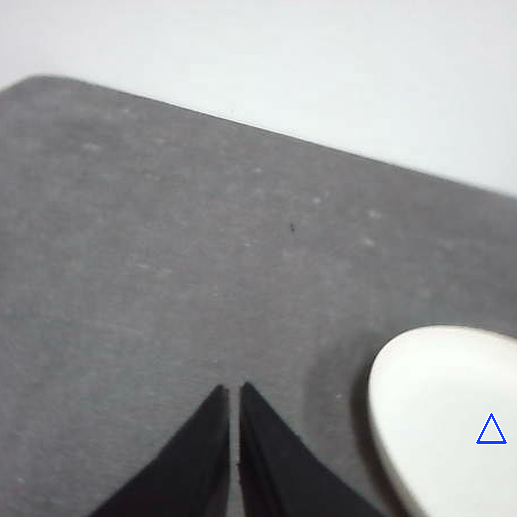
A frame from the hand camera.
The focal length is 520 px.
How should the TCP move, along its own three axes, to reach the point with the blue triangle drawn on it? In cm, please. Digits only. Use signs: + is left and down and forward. (-15.4, 12.7, 15.9)
